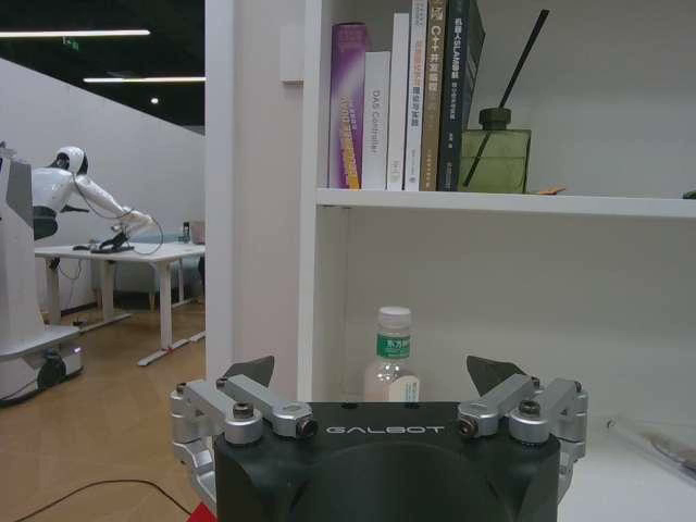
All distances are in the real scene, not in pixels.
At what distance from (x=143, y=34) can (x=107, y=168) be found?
2.532 metres

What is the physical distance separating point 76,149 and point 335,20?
280.9 centimetres

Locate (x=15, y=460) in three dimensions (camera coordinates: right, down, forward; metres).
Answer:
(-1.403, 0.814, 1.781)

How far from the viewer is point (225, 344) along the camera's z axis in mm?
785

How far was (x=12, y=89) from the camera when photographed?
3352 mm

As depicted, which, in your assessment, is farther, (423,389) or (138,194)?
(138,194)

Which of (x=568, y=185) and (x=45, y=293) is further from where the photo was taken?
(x=45, y=293)

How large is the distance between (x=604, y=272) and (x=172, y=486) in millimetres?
1690

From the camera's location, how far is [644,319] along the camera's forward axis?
2.200ft

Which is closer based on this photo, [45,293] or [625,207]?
[625,207]

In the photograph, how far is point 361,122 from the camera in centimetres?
52.6

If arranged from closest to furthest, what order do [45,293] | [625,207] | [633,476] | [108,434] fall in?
[625,207] < [633,476] < [108,434] < [45,293]

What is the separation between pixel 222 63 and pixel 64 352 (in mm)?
2485

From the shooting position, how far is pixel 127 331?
3608 mm

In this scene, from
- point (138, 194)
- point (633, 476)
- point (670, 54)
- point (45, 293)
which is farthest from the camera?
point (138, 194)

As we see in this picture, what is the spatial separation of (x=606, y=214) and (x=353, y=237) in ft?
1.262

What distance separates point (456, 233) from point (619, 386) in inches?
14.30

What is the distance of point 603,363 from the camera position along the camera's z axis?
2.256 ft

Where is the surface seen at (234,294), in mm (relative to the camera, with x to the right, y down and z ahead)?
(-211, 50, 781)

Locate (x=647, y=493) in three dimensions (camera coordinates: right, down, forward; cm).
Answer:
(35.6, 27.1, 50.6)

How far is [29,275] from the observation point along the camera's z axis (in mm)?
2298

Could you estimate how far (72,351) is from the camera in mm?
2574

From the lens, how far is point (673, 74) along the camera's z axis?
0.623 metres
